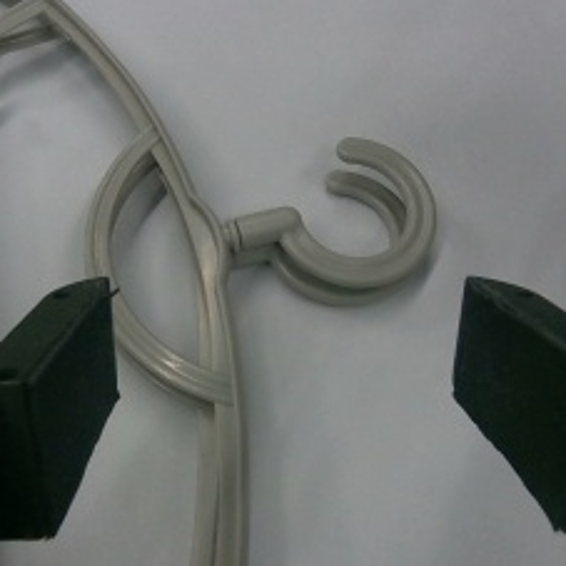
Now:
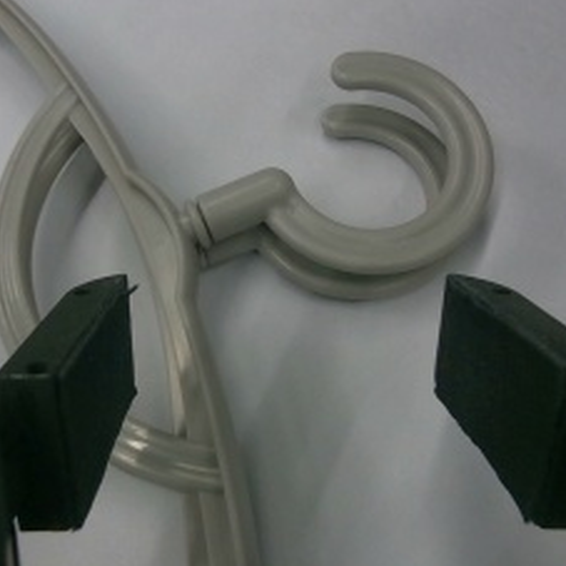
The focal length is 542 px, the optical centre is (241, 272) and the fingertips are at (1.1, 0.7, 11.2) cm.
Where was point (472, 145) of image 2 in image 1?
[424, 210]
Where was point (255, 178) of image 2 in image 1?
[276, 211]
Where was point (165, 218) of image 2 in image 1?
[212, 228]
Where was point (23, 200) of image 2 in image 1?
[113, 205]
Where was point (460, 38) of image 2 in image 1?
[430, 137]
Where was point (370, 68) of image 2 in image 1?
[364, 151]
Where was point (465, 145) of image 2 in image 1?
[418, 208]
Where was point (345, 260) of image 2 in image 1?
[331, 274]
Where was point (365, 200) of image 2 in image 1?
[348, 239]
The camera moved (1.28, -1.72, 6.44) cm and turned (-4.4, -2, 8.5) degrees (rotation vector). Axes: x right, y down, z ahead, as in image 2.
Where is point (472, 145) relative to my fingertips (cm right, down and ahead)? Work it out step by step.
Match in image 1: (424, 210)
Lens distortion: small
Corrected for the turn = (424, 210) rotated by (4.4, 2, -8.5) degrees = (433, 138)
Disparity in x = 433 - 472 = -39 px
Pixels from centre = 433 - 241 = 192 px
Depth = (focal length * move right - pixels from centre * move ahead) / disparity = (542 * 1.28 - 192 * 6.44) / (-39) = (693.76 - 1236.48) / (-39) = -542.72 / (-39) = 13.9 cm
Right of the camera = (x - centre x) * depth / focal length = (472 - 241) * 13.9 / 542 = 5.9 cm
Down from the camera = (y - centre y) * depth / focal length = (145 - 272) * 13.9 / 542 = -3.3 cm
Offset = (right, down, depth) - fingertips = (5.9, -3.3, 13.9) - (1.1, 0.7, 11.2) = (4.8, -4.0, 2.7) cm
Between the fingers? no
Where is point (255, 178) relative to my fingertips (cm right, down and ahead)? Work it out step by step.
Match in image 1: (276, 211)
Lens distortion: small
Corrected for the turn = (276, 211) rotated by (4.4, 2, -8.5) degrees = (283, 162)
Disparity in x = 283 - 255 = 28 px
Pixels from centre = 283 - 241 = 42 px
Depth = (focal length * move right - pixels from centre * move ahead) / disparity = (542 * 1.28 - 42 * 6.44) / 28 = (693.76 - 270.48) / 28 = 423.28 / 28 = 15.1 cm
Right of the camera = (x - centre x) * depth / focal length = (255 - 241) * 15.1 / 542 = 0.4 cm
Down from the camera = (y - centre y) * depth / focal length = (178 - 272) * 15.1 / 542 = -2.6 cm
Offset = (right, down, depth) - fingertips = (0.4, -2.6, 15.1) - (1.1, 0.7, 11.2) = (-0.7, -3.3, 3.9) cm
Between the fingers? no
